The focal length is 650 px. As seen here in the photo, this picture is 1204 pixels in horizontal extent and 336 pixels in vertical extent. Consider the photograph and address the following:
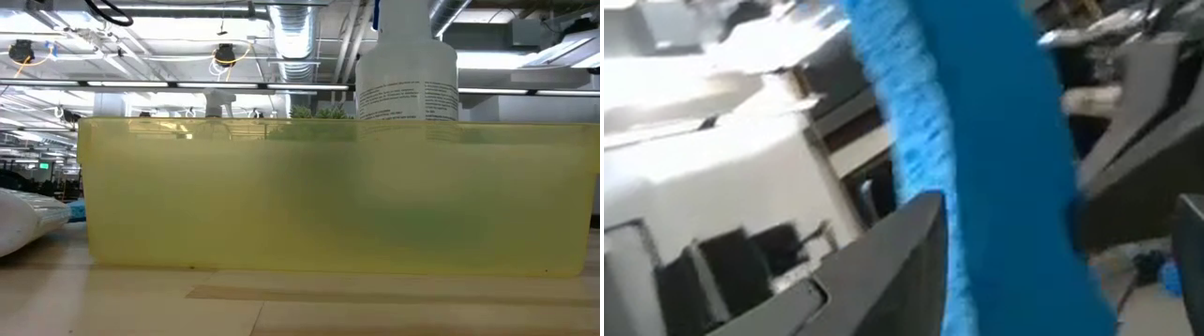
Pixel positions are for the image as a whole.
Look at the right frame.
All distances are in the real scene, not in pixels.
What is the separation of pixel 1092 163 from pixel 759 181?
5.157 m

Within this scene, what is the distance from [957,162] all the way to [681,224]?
4.801 m

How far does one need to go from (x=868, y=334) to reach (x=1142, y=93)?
153mm

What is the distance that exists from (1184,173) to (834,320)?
130mm

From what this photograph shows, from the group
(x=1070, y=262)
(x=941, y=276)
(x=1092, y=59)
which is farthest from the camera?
(x=1092, y=59)

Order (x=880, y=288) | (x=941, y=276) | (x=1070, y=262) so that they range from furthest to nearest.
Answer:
(x=1070, y=262)
(x=941, y=276)
(x=880, y=288)

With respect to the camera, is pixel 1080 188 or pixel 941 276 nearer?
pixel 941 276

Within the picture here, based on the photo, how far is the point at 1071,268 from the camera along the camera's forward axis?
0.154 m

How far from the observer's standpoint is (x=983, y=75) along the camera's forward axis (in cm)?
14.5

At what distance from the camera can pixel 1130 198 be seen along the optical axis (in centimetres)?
16.4

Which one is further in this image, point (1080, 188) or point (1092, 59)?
point (1092, 59)

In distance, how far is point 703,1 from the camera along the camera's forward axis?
165.19 inches

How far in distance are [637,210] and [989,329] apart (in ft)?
15.632

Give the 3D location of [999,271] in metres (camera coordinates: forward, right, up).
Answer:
(0.138, 0.020, -0.021)

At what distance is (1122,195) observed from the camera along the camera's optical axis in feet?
0.536

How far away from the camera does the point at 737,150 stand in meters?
5.217

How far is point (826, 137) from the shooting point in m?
5.666

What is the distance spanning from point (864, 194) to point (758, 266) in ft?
4.909

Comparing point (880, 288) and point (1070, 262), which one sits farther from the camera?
point (1070, 262)

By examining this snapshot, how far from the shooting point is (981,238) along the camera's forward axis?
0.446 ft

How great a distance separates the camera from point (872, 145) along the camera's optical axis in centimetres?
560.5

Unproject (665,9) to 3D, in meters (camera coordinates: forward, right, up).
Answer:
(4.025, -1.382, 0.943)

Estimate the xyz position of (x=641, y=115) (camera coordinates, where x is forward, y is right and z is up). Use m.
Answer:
(4.662, -1.726, 0.363)
